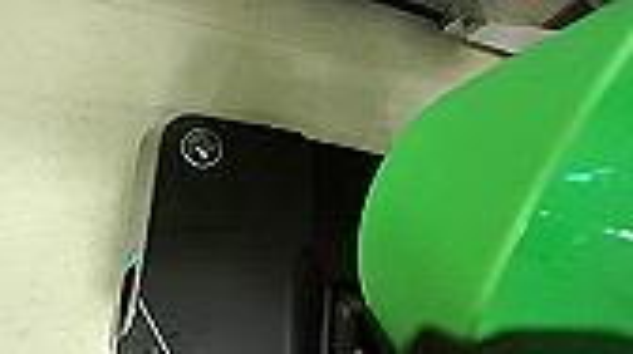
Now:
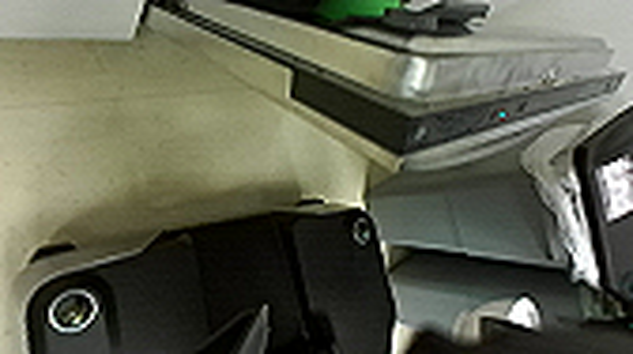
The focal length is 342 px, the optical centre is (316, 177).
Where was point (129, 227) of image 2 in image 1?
hidden
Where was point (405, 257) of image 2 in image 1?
hidden
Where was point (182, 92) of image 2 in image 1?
[306, 44]
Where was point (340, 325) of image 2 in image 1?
hidden
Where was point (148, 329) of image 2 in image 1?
[259, 196]
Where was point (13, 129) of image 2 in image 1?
[167, 35]
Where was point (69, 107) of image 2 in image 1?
[213, 30]
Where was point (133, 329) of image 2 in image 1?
[246, 189]
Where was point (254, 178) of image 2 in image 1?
[354, 141]
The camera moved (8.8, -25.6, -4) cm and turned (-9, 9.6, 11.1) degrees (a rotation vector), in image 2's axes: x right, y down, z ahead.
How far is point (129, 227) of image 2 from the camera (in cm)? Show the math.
Same point in image 1: hidden, so can't triangulate
Depth: about 78.4 cm
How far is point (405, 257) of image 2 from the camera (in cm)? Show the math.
Same point in image 1: hidden, so can't triangulate
Depth: about 131.1 cm
